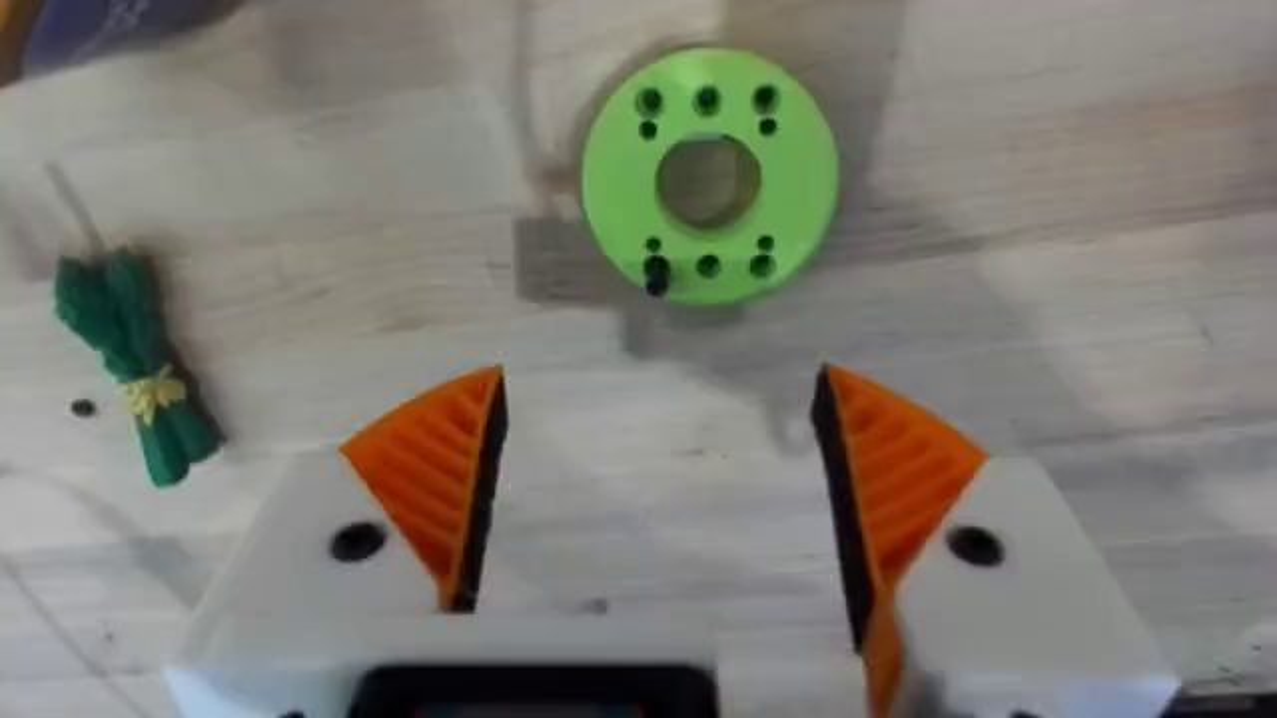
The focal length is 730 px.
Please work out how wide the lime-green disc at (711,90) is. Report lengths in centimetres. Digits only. 8.7
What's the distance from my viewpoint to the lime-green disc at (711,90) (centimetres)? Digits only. 24.5
